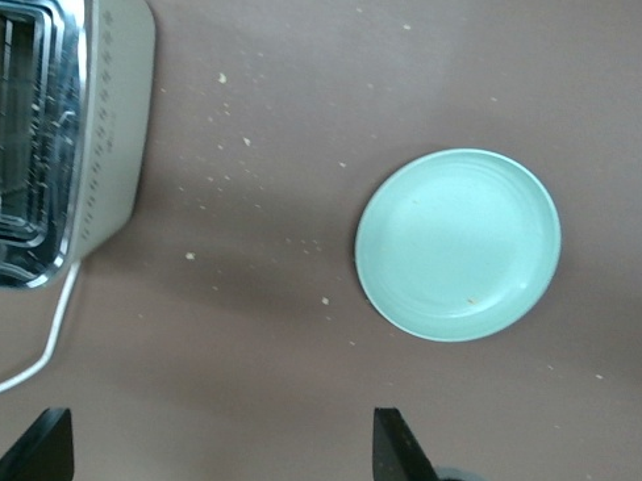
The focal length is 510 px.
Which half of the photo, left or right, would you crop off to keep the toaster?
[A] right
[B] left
A
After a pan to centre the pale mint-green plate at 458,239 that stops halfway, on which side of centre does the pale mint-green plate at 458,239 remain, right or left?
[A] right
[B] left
A
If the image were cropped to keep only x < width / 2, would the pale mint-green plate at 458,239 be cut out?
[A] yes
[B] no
A
